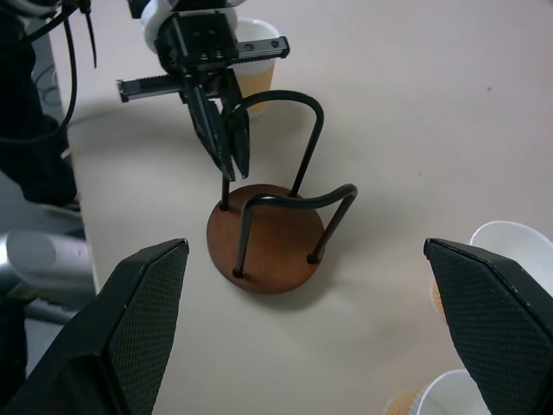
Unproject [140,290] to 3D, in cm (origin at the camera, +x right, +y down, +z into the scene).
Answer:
(-2.7, 1.6, 7.0)

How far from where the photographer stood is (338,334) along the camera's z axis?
28.2 cm

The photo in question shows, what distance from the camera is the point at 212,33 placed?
22.0cm

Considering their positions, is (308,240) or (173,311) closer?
(173,311)

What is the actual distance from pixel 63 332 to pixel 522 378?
85mm

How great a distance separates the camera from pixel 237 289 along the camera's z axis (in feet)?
0.963

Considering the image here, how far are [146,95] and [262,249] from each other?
15.4 cm

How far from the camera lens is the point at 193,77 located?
0.733 ft

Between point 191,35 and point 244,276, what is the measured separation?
18.7cm

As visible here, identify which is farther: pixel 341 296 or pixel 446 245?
pixel 341 296

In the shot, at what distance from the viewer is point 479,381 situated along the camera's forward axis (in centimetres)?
7.7

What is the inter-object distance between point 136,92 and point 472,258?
22.8 centimetres

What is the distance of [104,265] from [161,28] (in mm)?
201

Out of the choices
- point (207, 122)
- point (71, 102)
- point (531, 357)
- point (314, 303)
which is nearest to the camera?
point (531, 357)

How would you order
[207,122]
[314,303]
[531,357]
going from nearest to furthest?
1. [531,357]
2. [207,122]
3. [314,303]

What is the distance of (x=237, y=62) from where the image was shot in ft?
0.804

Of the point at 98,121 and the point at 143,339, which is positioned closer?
the point at 143,339

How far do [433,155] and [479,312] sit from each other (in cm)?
34.1

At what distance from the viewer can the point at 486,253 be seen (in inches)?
3.24

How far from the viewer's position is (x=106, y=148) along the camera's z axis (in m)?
0.364

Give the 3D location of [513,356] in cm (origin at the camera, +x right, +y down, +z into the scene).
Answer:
(4.7, 2.9, 6.6)

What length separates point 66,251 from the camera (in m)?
0.457

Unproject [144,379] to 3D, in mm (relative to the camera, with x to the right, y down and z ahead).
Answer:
(-26, 35, 70)
